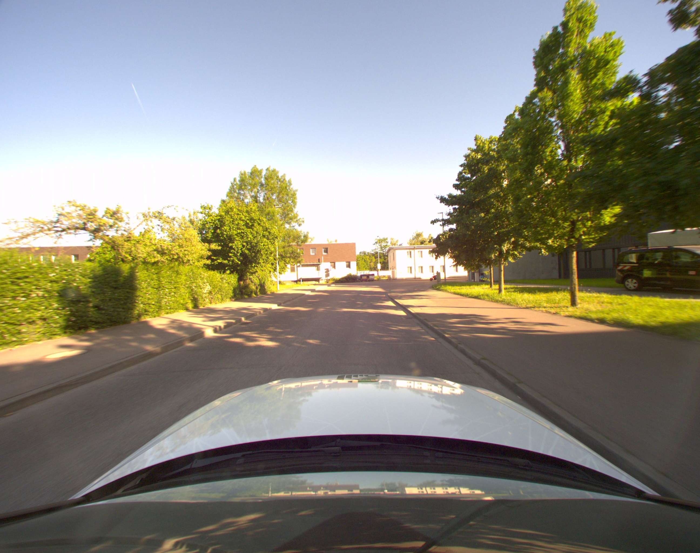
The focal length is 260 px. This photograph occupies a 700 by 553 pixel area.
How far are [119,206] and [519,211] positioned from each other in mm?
13118

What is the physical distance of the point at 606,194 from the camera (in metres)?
4.82

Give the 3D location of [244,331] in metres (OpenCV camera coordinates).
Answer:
(-3.32, 1.68, 7.82)

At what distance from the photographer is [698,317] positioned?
5480 millimetres

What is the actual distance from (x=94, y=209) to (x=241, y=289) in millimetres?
11521

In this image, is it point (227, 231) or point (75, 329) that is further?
point (227, 231)

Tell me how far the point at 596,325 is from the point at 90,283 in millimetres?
13693

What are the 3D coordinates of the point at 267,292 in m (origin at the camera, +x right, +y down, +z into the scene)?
(-7.70, 1.49, 23.01)

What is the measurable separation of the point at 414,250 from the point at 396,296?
1485 inches

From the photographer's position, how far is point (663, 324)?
5.39 metres

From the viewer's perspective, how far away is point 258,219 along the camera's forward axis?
1890 cm

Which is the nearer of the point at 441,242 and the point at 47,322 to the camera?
the point at 47,322

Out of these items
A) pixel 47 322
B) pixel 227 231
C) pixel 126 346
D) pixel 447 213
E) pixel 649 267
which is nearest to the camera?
pixel 126 346

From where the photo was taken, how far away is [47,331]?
22.6 ft

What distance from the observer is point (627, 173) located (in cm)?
402

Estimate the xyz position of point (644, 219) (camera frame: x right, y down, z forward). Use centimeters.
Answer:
(613, -117, 554)

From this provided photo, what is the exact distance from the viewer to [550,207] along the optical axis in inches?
319

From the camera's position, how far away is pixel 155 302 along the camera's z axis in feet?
34.5

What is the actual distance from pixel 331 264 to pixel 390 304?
126ft

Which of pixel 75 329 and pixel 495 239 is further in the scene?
pixel 495 239

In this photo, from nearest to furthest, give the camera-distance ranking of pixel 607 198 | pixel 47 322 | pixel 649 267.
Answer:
1. pixel 607 198
2. pixel 47 322
3. pixel 649 267

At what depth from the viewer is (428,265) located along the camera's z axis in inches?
2053

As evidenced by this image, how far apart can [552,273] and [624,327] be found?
2489 cm
